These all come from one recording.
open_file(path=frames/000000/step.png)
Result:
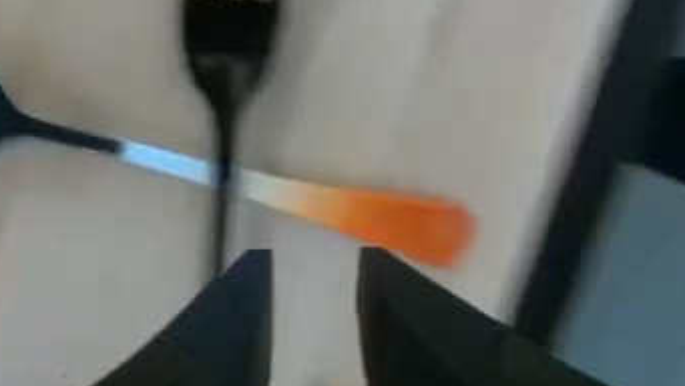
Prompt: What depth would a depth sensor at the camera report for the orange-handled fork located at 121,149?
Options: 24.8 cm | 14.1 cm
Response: 14.1 cm

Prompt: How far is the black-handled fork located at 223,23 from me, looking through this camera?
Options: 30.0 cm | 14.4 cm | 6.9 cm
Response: 14.4 cm

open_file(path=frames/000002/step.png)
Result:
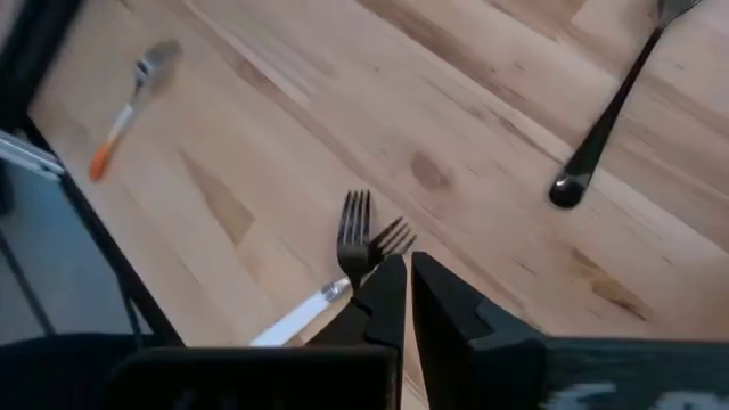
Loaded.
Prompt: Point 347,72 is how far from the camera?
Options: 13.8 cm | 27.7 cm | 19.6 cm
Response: 27.7 cm

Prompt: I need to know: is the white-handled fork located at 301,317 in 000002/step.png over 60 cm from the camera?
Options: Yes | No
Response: No

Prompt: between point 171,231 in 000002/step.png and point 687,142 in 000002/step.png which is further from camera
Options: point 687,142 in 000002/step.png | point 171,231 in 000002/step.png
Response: point 171,231 in 000002/step.png

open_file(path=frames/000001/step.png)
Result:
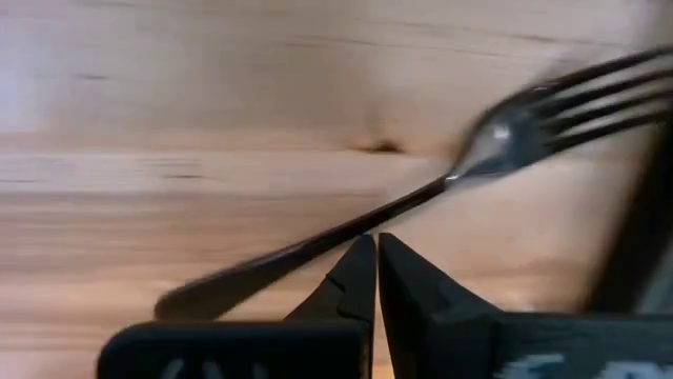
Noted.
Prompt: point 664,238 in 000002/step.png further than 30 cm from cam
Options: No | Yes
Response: No

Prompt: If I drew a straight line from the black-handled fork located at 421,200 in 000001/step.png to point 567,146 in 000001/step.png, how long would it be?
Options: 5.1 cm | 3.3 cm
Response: 5.1 cm

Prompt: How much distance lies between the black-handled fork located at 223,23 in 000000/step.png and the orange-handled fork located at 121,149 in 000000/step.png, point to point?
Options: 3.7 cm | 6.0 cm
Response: 3.7 cm

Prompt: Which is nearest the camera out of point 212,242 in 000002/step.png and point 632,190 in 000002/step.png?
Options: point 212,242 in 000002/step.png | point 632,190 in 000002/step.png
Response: point 632,190 in 000002/step.png

